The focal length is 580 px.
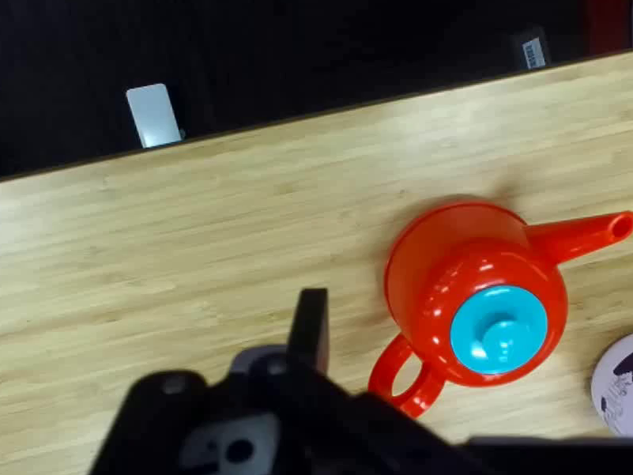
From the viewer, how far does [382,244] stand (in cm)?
40.2

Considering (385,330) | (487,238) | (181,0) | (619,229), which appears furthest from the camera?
(181,0)

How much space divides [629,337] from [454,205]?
18.7 cm

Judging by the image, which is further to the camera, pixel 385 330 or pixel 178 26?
pixel 178 26

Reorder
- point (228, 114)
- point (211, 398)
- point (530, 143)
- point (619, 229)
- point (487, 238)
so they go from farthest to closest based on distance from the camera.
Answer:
point (228, 114), point (530, 143), point (487, 238), point (619, 229), point (211, 398)

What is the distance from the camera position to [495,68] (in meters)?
1.36

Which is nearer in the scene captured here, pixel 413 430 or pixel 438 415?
pixel 413 430

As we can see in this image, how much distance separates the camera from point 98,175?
0.39m

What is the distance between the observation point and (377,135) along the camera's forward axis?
0.38m

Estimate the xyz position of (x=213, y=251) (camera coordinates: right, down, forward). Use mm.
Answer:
(-69, 10, 404)

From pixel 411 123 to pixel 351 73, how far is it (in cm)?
102.7

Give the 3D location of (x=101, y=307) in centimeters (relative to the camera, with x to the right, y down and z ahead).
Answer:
(-14.6, 4.8, 41.8)

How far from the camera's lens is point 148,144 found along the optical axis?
135.9 centimetres

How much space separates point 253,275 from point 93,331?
11.8 cm

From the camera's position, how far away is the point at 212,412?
0.11 m

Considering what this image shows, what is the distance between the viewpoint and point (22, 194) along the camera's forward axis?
0.39m

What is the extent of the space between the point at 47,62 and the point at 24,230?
106.7cm

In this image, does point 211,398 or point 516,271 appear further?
point 516,271

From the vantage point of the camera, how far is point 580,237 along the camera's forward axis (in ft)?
1.03

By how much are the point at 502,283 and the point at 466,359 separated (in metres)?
0.05

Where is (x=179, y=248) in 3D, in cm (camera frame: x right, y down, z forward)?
(-9.1, 0.8, 40.3)

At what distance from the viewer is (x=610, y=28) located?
1.33 meters

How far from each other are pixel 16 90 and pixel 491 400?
1269 millimetres
